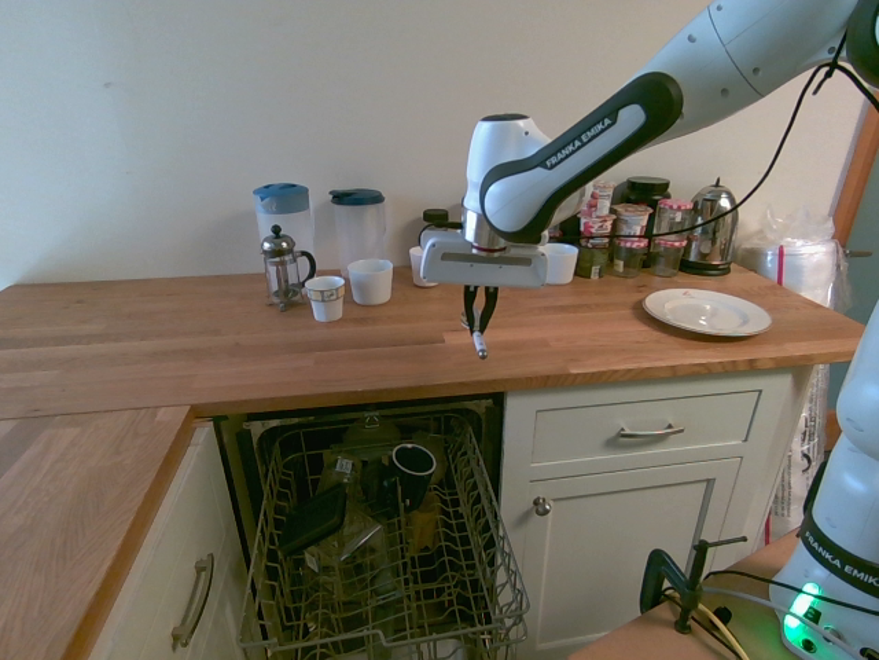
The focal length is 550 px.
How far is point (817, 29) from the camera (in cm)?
49.0
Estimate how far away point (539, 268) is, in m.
0.851
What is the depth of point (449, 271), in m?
0.855
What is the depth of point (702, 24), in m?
0.539
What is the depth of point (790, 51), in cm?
50.6
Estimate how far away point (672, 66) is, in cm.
54.9
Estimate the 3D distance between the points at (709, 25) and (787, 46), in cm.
7.4
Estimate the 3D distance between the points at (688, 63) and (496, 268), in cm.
38.6
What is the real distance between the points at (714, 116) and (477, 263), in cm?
37.9
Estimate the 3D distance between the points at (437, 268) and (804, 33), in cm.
51.7
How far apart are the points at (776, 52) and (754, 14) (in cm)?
4.0
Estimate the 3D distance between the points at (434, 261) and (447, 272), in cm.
2.7
